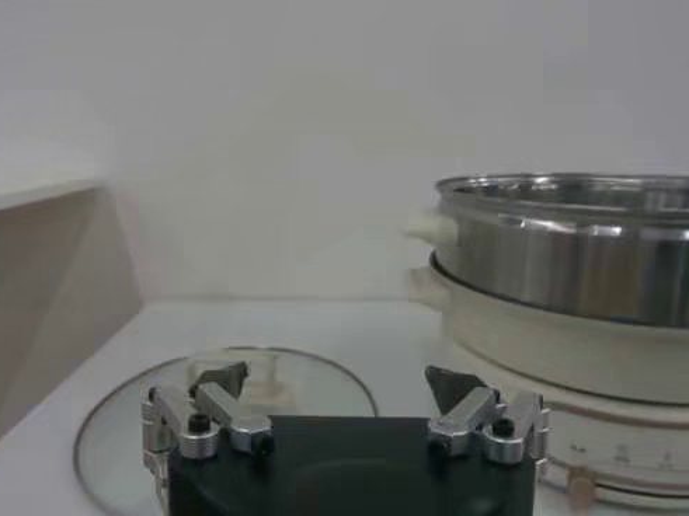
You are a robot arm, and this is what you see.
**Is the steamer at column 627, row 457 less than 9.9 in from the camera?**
no

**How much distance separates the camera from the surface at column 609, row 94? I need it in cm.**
Somewhere near 67.4 cm.

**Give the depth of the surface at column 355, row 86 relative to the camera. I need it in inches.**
26.6 in from the camera.

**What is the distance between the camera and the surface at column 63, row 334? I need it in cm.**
79.5 cm.

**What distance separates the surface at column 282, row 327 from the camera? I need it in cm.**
I'd estimate 66.0 cm.

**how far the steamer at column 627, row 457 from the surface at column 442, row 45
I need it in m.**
Around 0.554 m.

